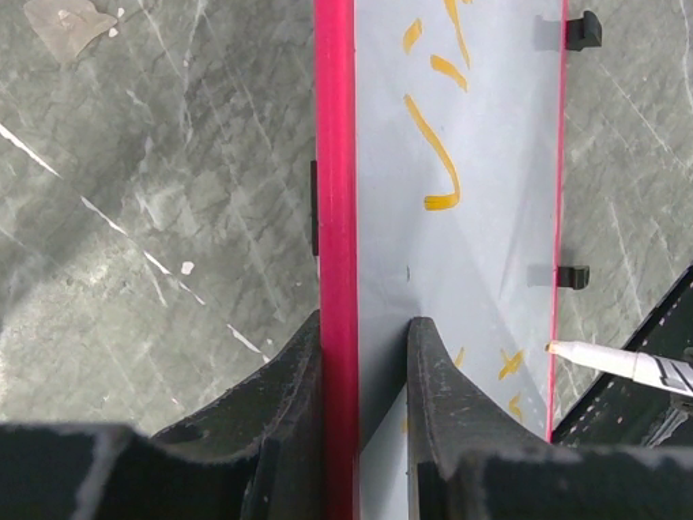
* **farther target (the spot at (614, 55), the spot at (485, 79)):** The spot at (614, 55)
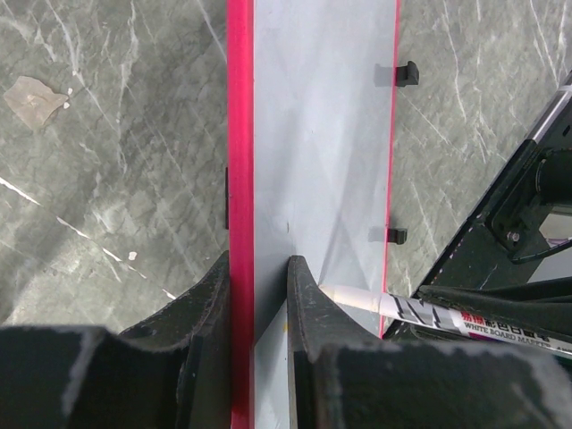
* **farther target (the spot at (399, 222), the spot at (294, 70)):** The spot at (399, 222)
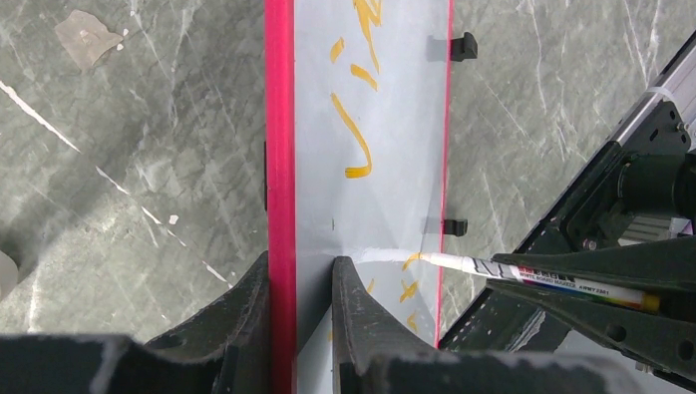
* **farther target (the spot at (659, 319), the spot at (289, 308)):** The spot at (659, 319)
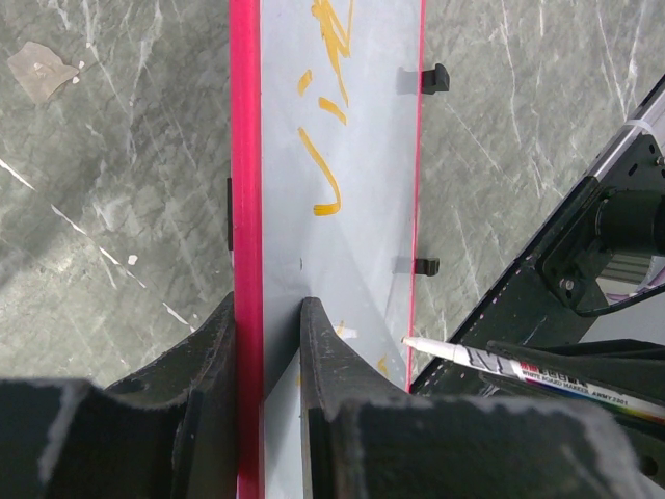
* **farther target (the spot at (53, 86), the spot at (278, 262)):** The spot at (53, 86)
